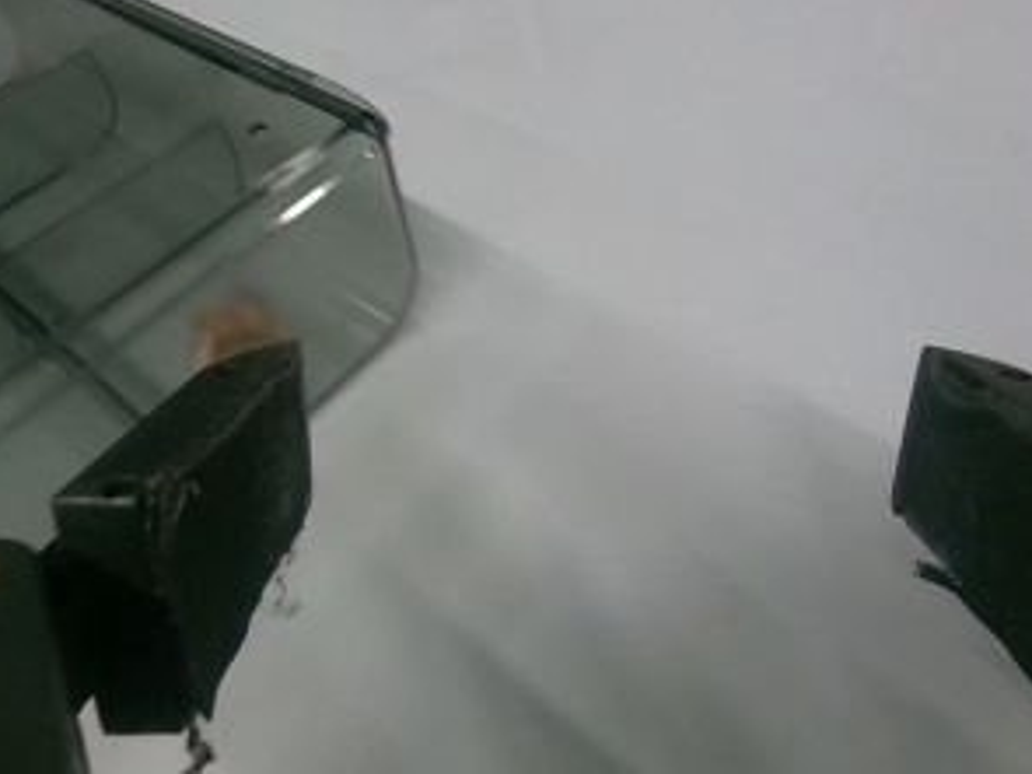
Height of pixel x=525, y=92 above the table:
0 cm.
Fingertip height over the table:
3 cm.
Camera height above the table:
13 cm.
